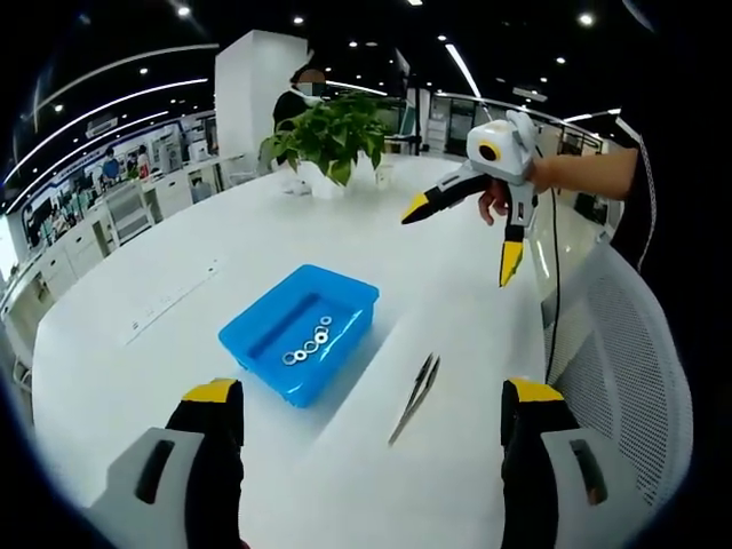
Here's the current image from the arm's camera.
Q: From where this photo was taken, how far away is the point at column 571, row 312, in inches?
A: 11.4 inches
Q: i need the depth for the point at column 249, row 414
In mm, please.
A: 201 millimeters
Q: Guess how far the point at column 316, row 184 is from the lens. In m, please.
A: 0.732 meters
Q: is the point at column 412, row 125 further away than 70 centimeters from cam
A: Yep
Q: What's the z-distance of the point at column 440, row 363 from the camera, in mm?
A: 267 millimeters
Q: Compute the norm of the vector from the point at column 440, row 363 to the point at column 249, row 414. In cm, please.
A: 22.5 centimeters
